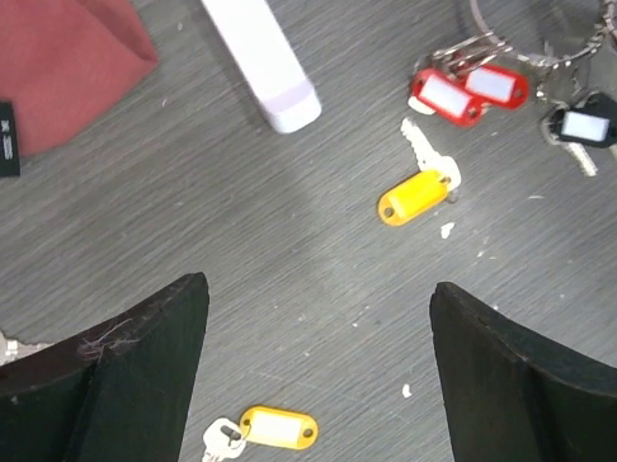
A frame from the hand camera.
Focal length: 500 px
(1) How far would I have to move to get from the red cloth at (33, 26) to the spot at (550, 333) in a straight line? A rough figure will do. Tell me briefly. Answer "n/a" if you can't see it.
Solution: The distance from the red cloth at (33, 26) to the spot at (550, 333) is 351 millimeters.
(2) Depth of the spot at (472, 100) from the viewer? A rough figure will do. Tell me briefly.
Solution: From where the picture was taken, the spot at (472, 100) is about 300 millimeters away.
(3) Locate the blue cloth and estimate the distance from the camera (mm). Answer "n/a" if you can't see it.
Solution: n/a
